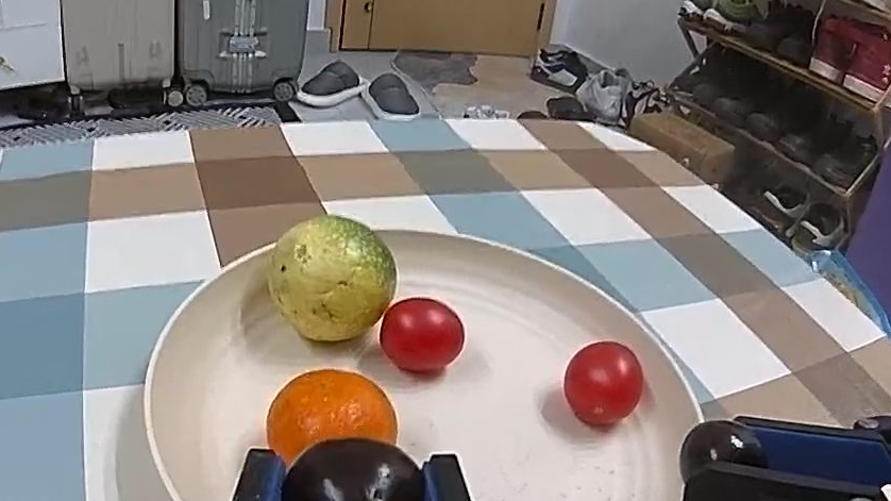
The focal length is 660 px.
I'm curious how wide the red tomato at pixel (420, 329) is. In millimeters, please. 32 mm
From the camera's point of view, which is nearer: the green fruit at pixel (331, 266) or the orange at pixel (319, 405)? the orange
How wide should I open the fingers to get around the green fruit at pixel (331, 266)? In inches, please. 1.9 in
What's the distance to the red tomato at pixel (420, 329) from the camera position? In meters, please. 0.241 m
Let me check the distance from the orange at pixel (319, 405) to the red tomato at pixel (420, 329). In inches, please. 2.5 in
